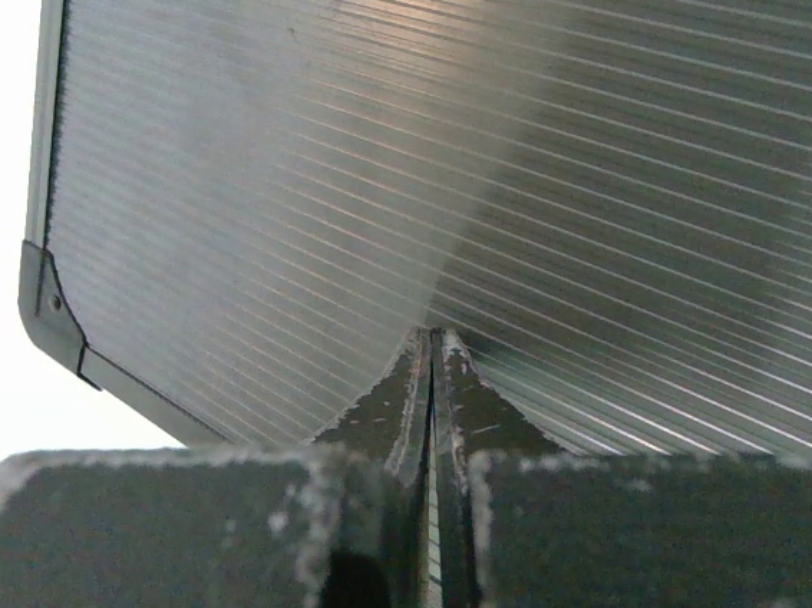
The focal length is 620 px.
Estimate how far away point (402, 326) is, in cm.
15.4
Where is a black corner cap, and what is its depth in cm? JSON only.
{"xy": [48, 320], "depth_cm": 22.7}
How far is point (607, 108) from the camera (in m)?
0.12
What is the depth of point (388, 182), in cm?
15.2
